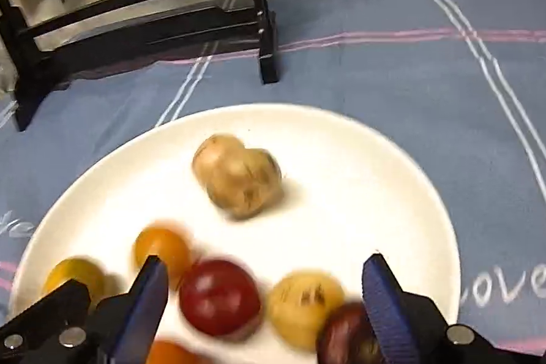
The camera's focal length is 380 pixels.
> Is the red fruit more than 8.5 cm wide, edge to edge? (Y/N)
N
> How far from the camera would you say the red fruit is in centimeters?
15.8 cm
